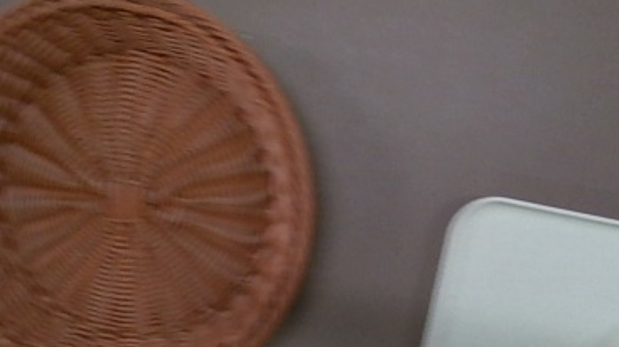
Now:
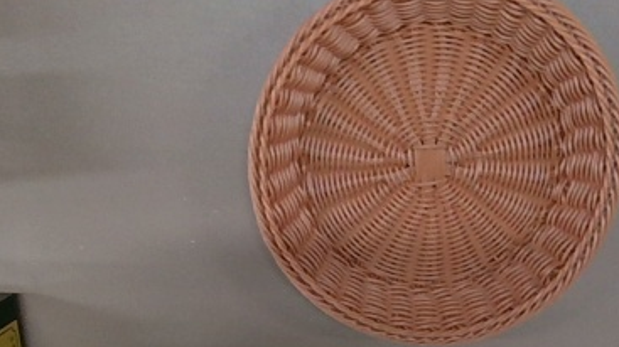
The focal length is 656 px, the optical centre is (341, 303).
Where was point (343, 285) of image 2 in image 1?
[17, 312]
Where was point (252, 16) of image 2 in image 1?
out of view
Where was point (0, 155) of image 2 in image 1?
out of view
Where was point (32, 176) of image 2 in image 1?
out of view
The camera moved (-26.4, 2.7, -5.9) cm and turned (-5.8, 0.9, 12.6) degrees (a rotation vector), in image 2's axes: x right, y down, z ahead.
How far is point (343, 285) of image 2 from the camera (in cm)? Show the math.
In image 1: (17, 312)
Lens distortion: small
With the camera's turn undone = (17, 312) rotated by (5.8, -0.9, -12.6) degrees = (7, 318)
Shift in x = 7 − 343 = -336 px
Pixels from centre = 7 − 341 = -334 px
Depth = (focal length × move right − pixels from centre × move ahead) / shift = (656 × (-26.4) − (-334) × (-5.9)) / (-336) = (-17318.4 − 1970.6) / (-336) = -19289 / (-336) = 57.4 cm
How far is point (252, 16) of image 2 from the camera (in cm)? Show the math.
In image 1: out of view, so can't triangulate
Depth ≈ 53.3 cm
